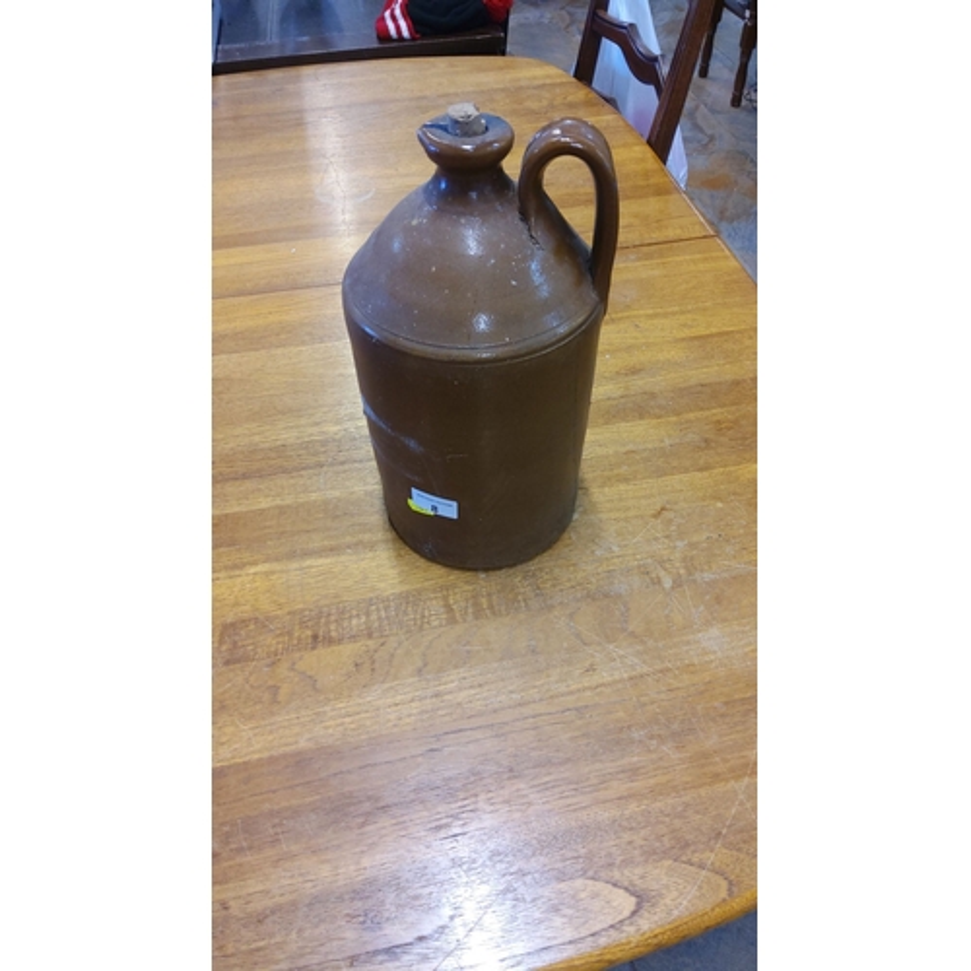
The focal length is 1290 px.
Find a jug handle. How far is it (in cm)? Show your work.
Pixel: (604, 187)
Endpoints: (550, 123), (604, 305)
Size in the image = √((604 − 550)² + (305 − 123)²) = 190 px
Physical size ≈ 14.3 cm
Distance from the camera = focal length × physical size ÷ size in the image = 1290 × 14.3 ÷ 190 = 97.1 cm
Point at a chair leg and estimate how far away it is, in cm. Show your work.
Pixel: (744, 61)
Endpoints: (735, 107), (750, 22)
Size in the image = √((750 − 735)² + (107 − 22)²) = 86 px
Physical size ≈ 22.0 cm
Distance from the camera = focal length × physical size ÷ size in the image = 1290 × 22.0 ÷ 86 = 330.0 cm
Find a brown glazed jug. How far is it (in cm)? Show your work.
Pixel: (482, 342)
Endpoints: (463, 564), (498, 117)
Size in the image = √((498 − 463)² + (564 − 117)²) = 448 px
Physical size ≈ 34.6 cm
Distance from the camera = focal length × physical size ÷ size in the image = 1290 × 34.6 ÷ 448 = 99.6 cm
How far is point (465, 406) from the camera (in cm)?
99.9
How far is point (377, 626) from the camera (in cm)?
110.5
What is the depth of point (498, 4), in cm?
250.1
